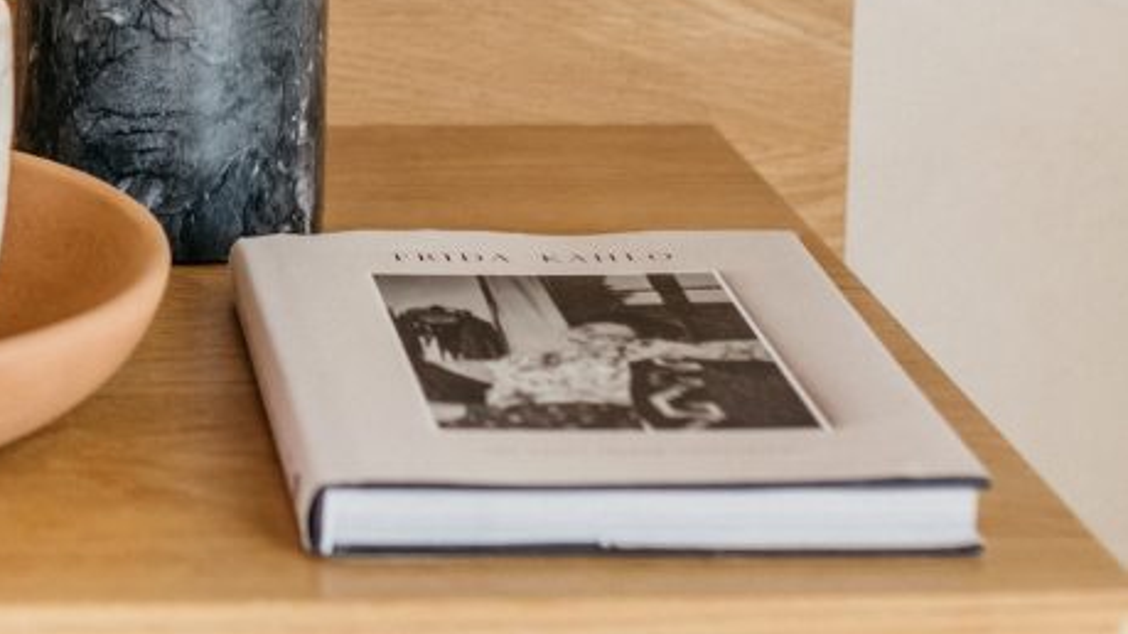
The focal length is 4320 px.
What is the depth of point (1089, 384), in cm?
159.0
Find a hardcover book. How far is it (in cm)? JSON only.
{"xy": [591, 401], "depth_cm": 118.9}
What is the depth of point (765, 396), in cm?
119.4
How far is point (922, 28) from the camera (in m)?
1.566
